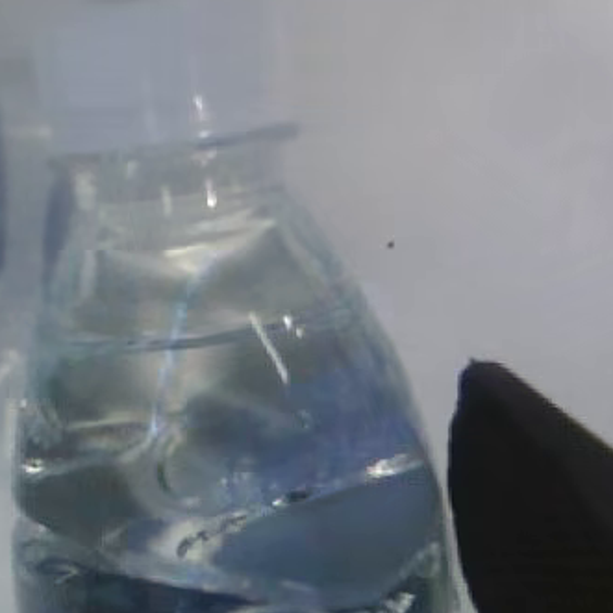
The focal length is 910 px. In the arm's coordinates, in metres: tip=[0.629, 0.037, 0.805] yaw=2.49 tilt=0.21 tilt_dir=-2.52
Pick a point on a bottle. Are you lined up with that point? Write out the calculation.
Bottle: pixel (221, 460)
Where the gripper would land: (193, 371)
Offset right in the image ≈ 0.005 m
Offset up in the image ≈ -0.013 m
Image right, in the arm's axes = (cos(yaw), sin(yaw)) = (cos(2.49), sin(2.49)) = (-0.795, 0.606)
Image up, in the arm's axes = (-sin(yaw), cos(yaw)) = (-0.606, -0.795)
Move = offset right × image right + offset up × image up = 0.005 × (-0.795, 0.606) + (-0.013) × (-0.606, -0.795) = (0.004, 0.013) m
New position = tip + move = (0.629, 0.037) + (0.004, 0.013) = (0.633, 0.050) m
Distance to move = √(0.004² + 0.013²) = 0.014 m
Lined up (within 0.02 m)? 0.014 < 0.02, so yes
